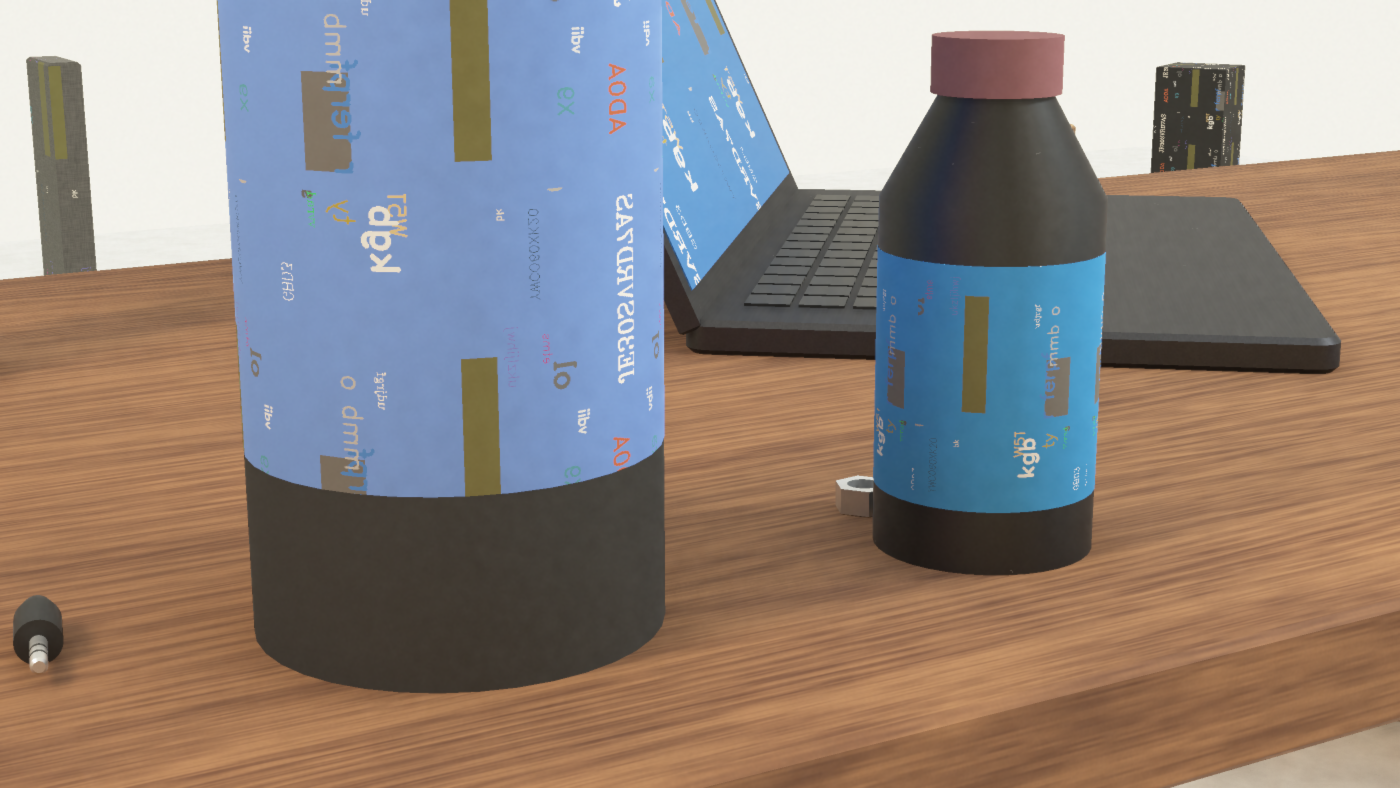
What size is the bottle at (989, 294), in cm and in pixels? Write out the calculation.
Physical size ≈ 12.2 cm
Opposite edges: (979, 574), (999, 31)
Apparent size = sqrt((999 - 979)^2 + (574 - 31)^2) = 543 px
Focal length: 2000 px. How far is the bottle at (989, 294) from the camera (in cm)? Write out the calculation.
Depth = focal length * physical size / apparent size = 2000 * 12.2 / 543 = 44.9 cm
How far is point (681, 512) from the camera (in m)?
0.505
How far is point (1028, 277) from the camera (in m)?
0.442
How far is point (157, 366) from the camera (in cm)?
66.3
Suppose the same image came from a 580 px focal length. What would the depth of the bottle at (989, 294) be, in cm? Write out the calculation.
Depth = focal length * physical size / apparent size = 580 * 12.2 / 543 = 13.0 cm
